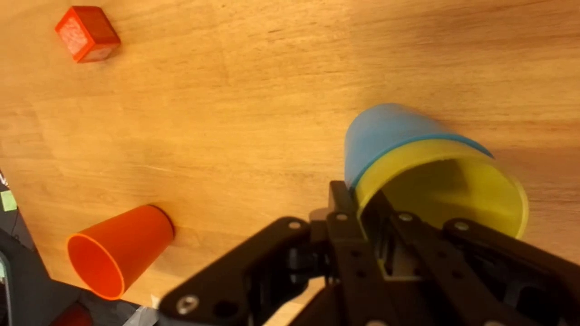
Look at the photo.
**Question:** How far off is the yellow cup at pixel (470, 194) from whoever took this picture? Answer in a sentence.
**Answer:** Seen from the camera, the yellow cup at pixel (470, 194) lies at a depth of 16.8 centimetres.

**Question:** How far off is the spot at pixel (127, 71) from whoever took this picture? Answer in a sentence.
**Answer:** Seen from the camera, the spot at pixel (127, 71) lies at a depth of 32.6 centimetres.

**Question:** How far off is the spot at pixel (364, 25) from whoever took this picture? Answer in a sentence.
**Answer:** Seen from the camera, the spot at pixel (364, 25) lies at a depth of 22.5 centimetres.

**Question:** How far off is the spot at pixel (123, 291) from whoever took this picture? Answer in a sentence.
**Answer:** Seen from the camera, the spot at pixel (123, 291) lies at a depth of 32.2 centimetres.

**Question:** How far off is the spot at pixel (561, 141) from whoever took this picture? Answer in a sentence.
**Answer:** Seen from the camera, the spot at pixel (561, 141) lies at a depth of 20.4 centimetres.

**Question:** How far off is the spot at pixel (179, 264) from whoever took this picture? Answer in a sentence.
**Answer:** Seen from the camera, the spot at pixel (179, 264) lies at a depth of 40.8 centimetres.

